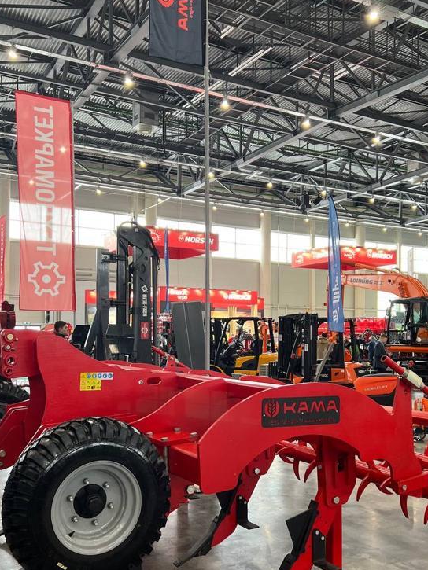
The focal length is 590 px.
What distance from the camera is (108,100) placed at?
18.0m

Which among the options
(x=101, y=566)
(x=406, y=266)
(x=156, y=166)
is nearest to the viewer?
(x=101, y=566)

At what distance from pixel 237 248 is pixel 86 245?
25.9 ft

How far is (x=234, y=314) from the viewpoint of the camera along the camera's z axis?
26117 millimetres

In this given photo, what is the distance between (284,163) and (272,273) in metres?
8.21

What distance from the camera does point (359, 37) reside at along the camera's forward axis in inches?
520

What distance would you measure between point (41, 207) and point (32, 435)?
16.4 ft

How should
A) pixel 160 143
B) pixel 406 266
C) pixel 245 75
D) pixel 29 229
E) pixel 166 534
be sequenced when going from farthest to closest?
pixel 406 266 → pixel 160 143 → pixel 245 75 → pixel 29 229 → pixel 166 534

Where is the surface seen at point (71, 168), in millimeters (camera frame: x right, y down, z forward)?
(-2029, -1655, 8544)

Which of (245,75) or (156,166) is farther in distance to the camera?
(156,166)

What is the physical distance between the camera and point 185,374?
398 centimetres

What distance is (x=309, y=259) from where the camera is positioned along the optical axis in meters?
21.4

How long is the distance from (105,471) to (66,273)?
5908 millimetres

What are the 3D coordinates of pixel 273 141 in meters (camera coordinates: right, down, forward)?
(1.92, -4.61, 19.29)

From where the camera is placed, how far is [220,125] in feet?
64.7

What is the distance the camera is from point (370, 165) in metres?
24.4

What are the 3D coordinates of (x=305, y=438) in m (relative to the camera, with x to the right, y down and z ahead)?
(0.54, 0.91, 3.42)

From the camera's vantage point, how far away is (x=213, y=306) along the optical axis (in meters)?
24.7

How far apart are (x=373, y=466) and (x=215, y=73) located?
12768 mm

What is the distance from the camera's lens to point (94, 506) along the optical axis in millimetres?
2718

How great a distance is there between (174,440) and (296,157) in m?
22.2

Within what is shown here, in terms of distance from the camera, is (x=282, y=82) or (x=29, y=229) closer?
(x=29, y=229)

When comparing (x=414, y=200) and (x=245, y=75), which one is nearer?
(x=245, y=75)
